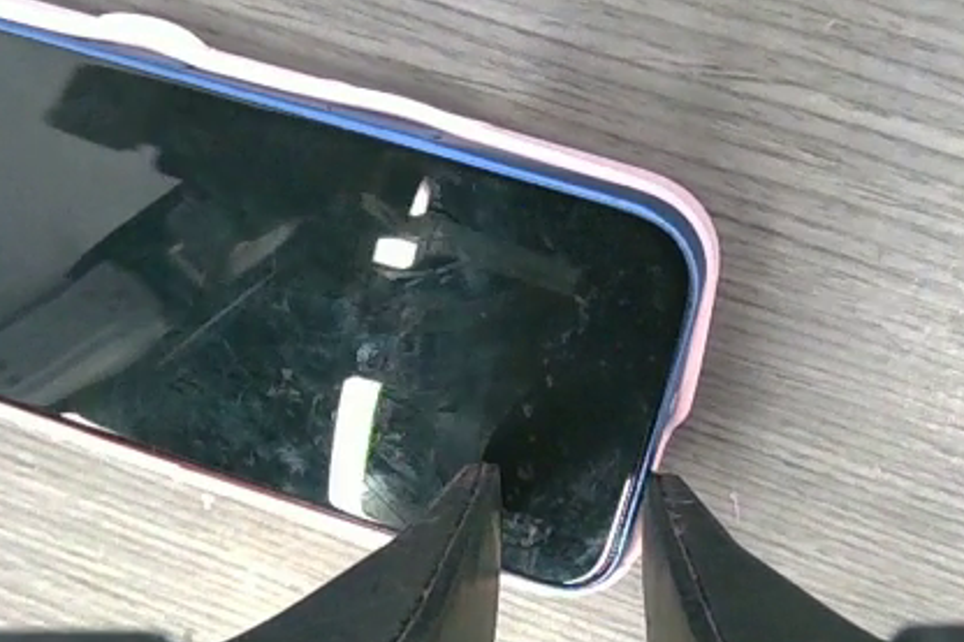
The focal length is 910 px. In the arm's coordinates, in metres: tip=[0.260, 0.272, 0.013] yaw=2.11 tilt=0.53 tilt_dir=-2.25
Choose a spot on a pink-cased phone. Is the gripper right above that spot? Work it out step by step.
Pink-cased phone: at (126, 31)
Where the gripper would land: (568, 497)
Gap right in the image: about -0.070 m
Gap up in the image: about 0.071 m
Image right, in the arm's axes = (cos(yaw), sin(yaw)) = (cos(2.11), sin(2.11)) = (-0.513, 0.858)
Image up, in the arm's axes = (-sin(yaw), cos(yaw)) = (-0.858, -0.513)
Move = gap right * image right + gap up * image up = -0.070 * (-0.513, 0.858) + 0.071 * (-0.858, -0.513) = (-0.025, -0.096) m
New position = tip + move = (0.260, 0.272) + (-0.025, -0.096) = (0.235, 0.176) m
Length of the move = sqrt((-0.025)^2 + (-0.096)^2) = 0.099 m
Lined up (within 0.02 m)? 0.099 >= 0.02, so no
